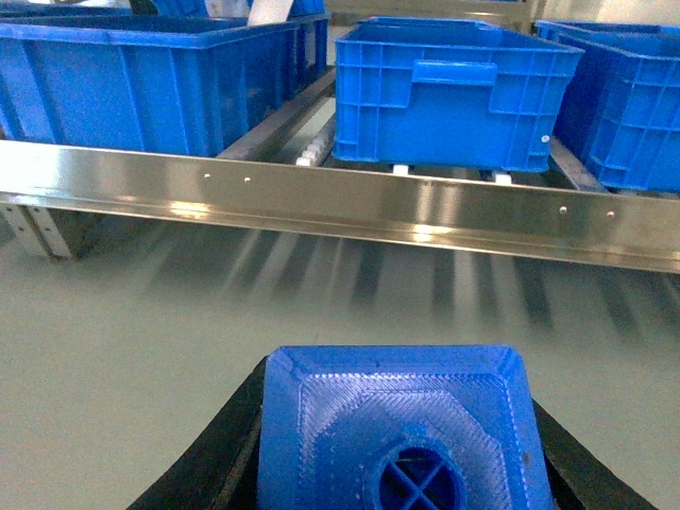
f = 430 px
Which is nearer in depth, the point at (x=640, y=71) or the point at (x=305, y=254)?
The point at (x=640, y=71).
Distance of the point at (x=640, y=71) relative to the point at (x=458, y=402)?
24.8 inches.
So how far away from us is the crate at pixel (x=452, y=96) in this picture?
23.1 inches.
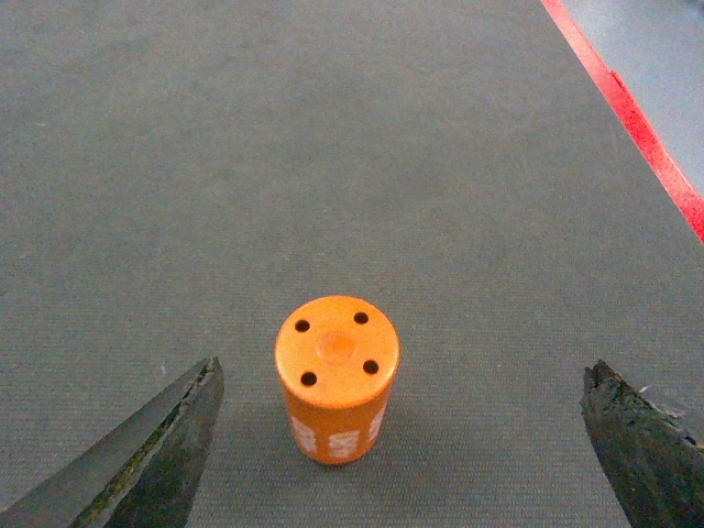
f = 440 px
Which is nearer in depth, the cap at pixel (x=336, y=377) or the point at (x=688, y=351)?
The cap at pixel (x=336, y=377).
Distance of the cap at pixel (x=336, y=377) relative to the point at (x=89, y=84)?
16.4 inches.
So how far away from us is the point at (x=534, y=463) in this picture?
8.3 inches.
